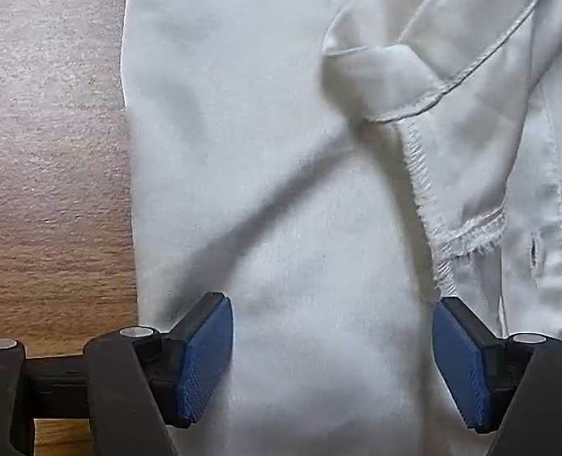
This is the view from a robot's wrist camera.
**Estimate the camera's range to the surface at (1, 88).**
Approximately 16 cm.

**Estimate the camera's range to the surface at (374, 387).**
Approximately 17 cm.

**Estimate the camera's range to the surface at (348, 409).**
Approximately 17 cm.

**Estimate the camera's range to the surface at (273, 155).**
Approximately 17 cm.

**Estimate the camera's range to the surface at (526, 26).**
Approximately 16 cm.

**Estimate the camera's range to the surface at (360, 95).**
Approximately 17 cm.

